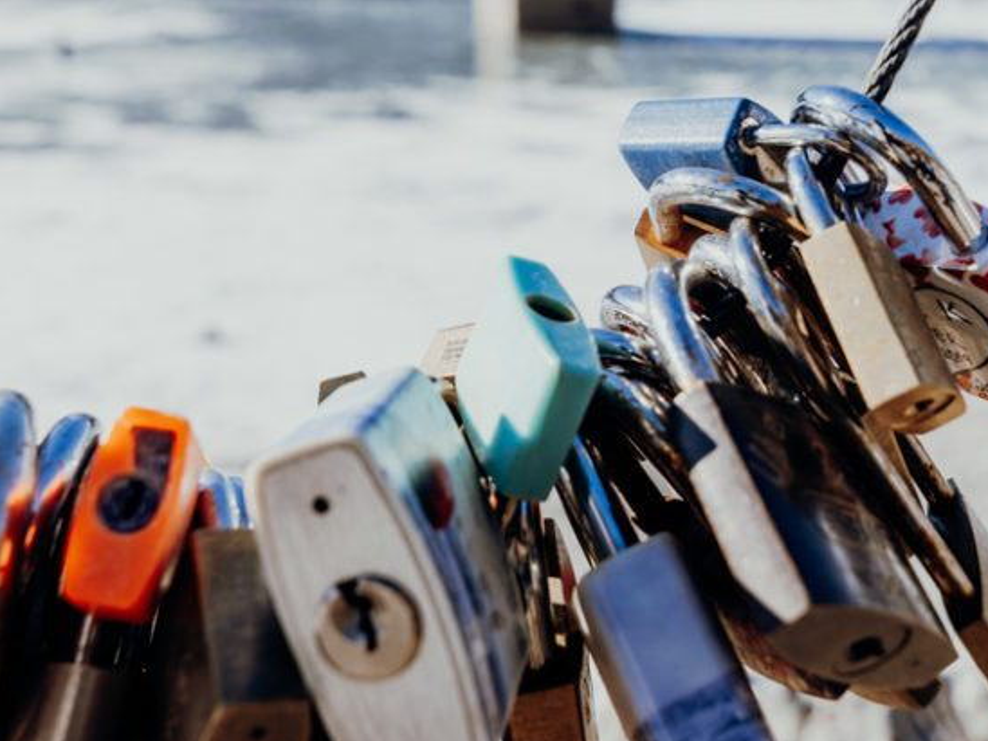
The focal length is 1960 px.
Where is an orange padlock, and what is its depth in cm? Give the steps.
Position in the image: (132, 518)
Edges: (100, 617), (164, 413)
Span in pixels = √((164 - 100)² + (617 - 413)²) = 214 px
Actual span ≈ 3.0 cm
Depth = focal length × actual span / span in pixels = 1960 × 3.0 / 214 = 27.5 cm
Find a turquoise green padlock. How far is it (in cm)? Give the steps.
Position in the image: (525, 379)
Edges: (518, 494), (532, 260)
Span in pixels = √((532 - 518)² + (494 - 260)²) = 234 px
Actual span ≈ 3.3 cm
Depth = focal length × actual span / span in pixels = 1960 × 3.3 / 234 = 27.6 cm
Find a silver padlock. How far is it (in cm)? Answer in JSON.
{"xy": [395, 588], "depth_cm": 25.3}
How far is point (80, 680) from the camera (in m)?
0.28
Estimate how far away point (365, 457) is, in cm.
25.0
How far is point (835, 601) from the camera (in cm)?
26.2
